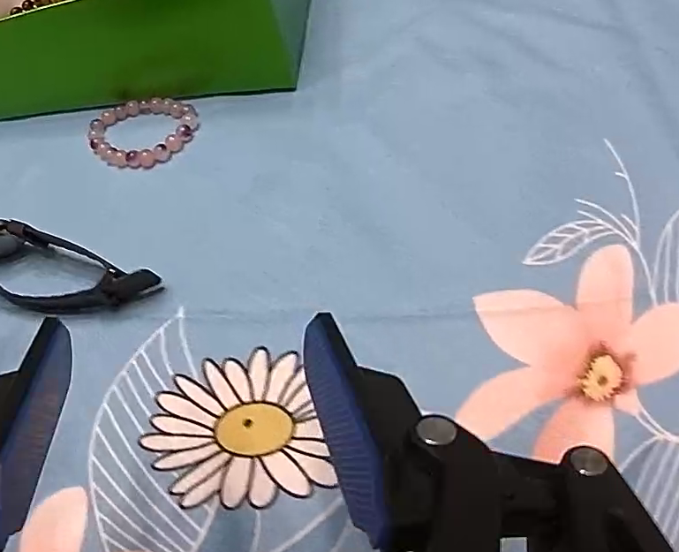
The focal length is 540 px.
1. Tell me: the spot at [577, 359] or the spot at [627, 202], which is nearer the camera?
The spot at [577, 359]
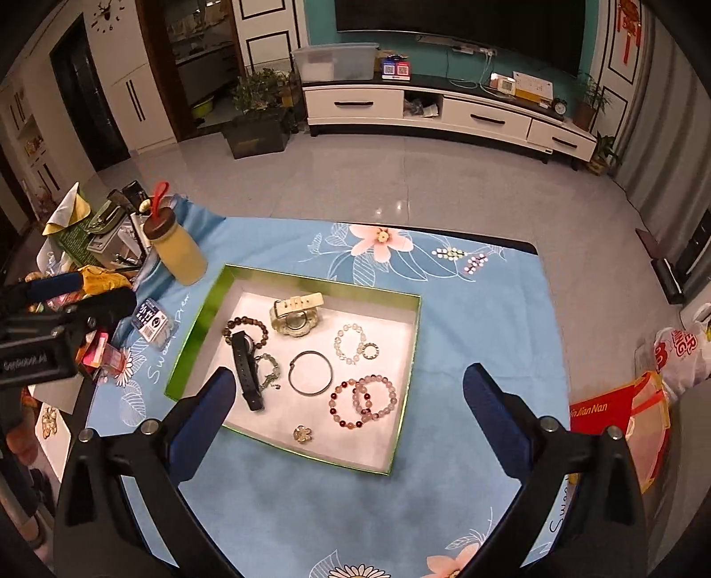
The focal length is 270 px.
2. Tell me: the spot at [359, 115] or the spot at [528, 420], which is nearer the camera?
The spot at [528, 420]
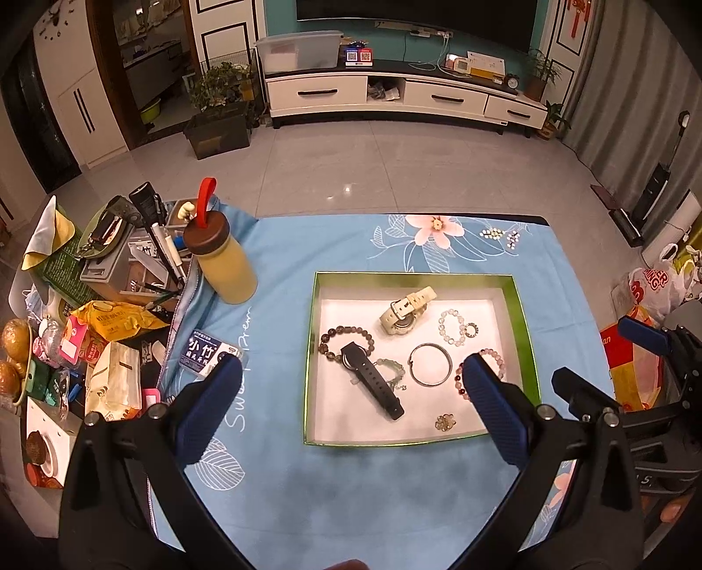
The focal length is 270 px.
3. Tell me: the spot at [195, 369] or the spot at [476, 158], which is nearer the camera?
The spot at [195, 369]
